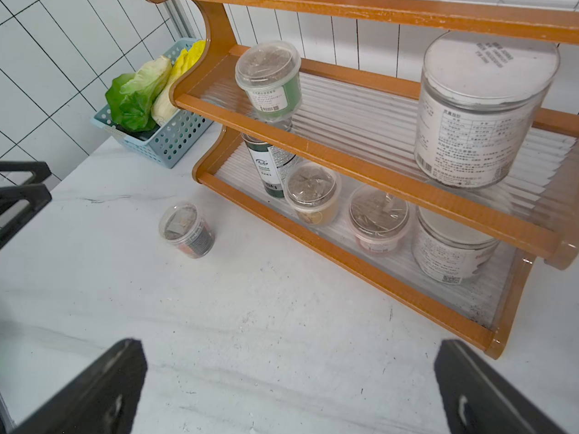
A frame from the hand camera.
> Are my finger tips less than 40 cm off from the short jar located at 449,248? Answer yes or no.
Yes
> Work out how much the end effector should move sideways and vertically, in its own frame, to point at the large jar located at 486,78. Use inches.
Aligning the claw with the large jar located at 486,78 in the end effector's frame takes 5.3 in to the right and 2.1 in up.
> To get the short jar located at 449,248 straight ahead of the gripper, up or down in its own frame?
To aim directly at the short jar located at 449,248, the end effector must shift, in its own frame, down.
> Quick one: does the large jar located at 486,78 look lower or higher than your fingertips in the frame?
In the frame, the large jar located at 486,78 appears higher than the fingertips.
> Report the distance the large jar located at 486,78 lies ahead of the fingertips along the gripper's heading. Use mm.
Close to 157 mm.
